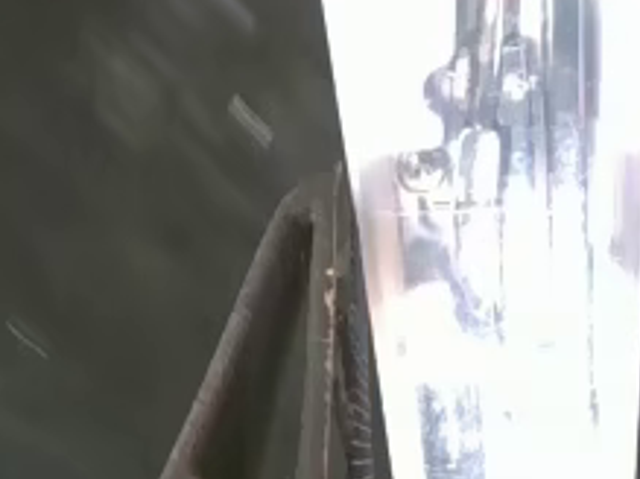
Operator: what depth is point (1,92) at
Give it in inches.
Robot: 8.9 in
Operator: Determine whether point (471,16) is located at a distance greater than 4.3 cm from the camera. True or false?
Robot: true
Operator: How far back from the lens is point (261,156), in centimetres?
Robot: 22.8 cm
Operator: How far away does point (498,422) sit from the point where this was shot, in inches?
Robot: 4.9 in
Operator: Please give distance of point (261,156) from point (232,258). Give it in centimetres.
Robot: 2.8 cm
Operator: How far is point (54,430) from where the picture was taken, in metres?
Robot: 0.259 m
